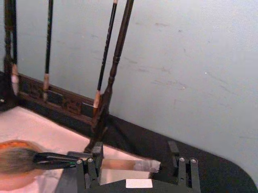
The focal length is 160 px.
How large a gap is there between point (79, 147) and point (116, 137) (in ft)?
0.32

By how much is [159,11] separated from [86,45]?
223mm

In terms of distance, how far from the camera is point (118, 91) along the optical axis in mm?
482

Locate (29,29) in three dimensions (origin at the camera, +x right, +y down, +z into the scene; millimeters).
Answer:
(-322, -220, 512)

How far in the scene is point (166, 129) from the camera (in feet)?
1.54

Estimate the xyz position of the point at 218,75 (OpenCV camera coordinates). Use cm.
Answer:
(21.9, -5.2, 38.3)

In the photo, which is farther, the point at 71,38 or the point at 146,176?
the point at 71,38

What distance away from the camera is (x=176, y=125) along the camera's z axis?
456mm

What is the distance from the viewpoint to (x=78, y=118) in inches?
13.97

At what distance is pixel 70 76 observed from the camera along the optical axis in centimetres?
52.0

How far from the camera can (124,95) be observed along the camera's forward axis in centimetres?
47.9

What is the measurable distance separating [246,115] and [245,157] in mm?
126

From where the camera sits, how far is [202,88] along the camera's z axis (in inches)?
15.90

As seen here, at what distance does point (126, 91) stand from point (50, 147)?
0.805ft

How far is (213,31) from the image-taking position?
14.10 inches

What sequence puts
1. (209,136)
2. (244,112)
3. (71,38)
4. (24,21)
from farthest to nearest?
(24,21)
(71,38)
(209,136)
(244,112)

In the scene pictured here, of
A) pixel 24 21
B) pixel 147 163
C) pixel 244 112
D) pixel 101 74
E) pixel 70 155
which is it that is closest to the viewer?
pixel 147 163

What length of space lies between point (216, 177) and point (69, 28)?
553mm

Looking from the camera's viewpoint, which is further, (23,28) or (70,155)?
(23,28)

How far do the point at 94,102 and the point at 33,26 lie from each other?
15.07 inches

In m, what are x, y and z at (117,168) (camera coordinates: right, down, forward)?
(-0.015, 0.097, 0.212)

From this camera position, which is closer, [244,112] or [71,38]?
[244,112]

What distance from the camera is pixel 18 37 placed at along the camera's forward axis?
1.758 ft
